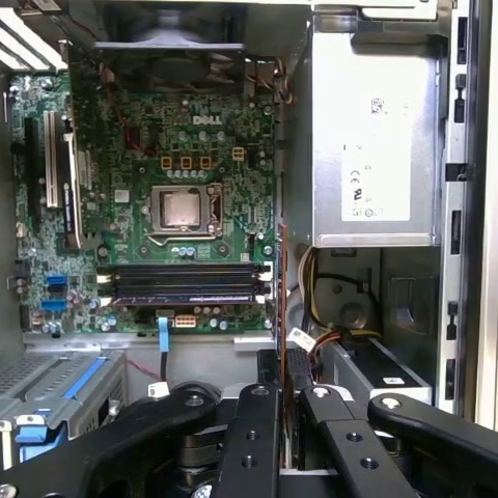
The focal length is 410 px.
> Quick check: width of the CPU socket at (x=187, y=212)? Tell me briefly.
The CPU socket at (x=187, y=212) has a width of 4.7 cm.
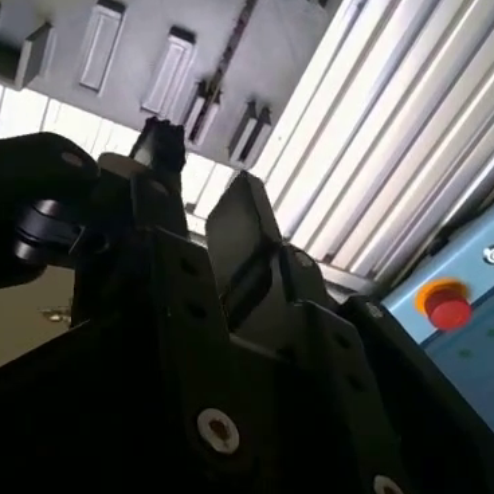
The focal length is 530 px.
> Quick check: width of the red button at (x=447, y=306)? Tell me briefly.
The red button at (x=447, y=306) has a width of 2.8 cm.
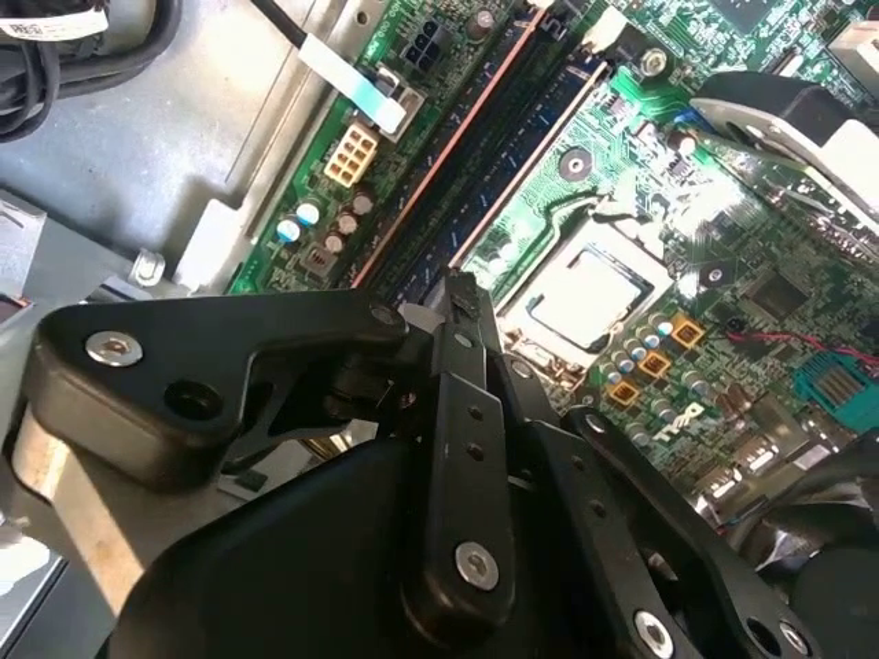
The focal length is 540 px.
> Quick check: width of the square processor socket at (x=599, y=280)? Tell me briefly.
The square processor socket at (x=599, y=280) has a width of 5.5 cm.
